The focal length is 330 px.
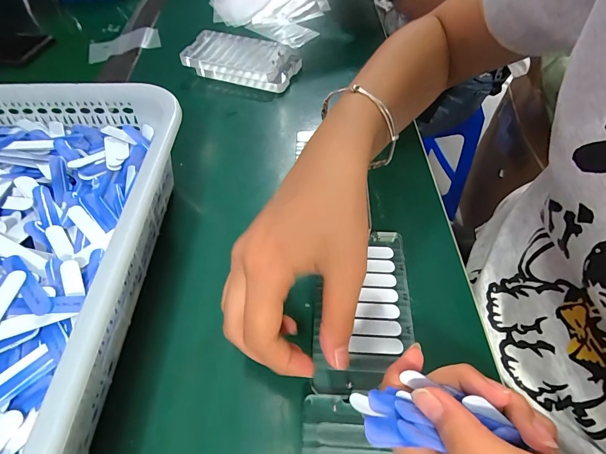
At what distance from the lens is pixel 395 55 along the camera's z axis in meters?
0.26

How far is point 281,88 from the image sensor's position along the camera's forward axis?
1.325ft

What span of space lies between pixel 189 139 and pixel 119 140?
0.09 metres

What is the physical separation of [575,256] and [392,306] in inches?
4.36

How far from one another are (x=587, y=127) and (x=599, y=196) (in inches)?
1.44

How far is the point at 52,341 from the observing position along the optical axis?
0.19 m

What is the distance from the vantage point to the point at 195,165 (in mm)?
346

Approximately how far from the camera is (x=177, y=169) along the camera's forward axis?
0.34 meters

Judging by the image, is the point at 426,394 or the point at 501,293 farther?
the point at 501,293

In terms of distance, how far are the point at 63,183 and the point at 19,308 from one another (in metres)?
0.09

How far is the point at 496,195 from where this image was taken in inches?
33.70

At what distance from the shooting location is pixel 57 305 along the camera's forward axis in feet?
0.65

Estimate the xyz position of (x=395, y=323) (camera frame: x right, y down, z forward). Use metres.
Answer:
(0.065, 0.067, 0.232)

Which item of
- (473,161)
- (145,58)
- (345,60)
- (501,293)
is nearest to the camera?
(501,293)

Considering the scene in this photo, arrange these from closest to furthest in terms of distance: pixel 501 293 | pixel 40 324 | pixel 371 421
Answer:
pixel 371 421 → pixel 40 324 → pixel 501 293

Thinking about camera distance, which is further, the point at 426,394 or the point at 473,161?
the point at 473,161

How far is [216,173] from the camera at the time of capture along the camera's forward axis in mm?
343

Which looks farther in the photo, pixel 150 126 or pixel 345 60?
pixel 345 60

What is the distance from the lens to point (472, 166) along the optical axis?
0.95 metres

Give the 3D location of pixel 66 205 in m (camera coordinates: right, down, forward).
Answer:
(-0.168, -0.015, 0.237)

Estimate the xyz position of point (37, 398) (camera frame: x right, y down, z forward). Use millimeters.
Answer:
(-145, 94, 182)

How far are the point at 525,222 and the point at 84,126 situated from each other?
0.39 m

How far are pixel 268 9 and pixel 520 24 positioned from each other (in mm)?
401
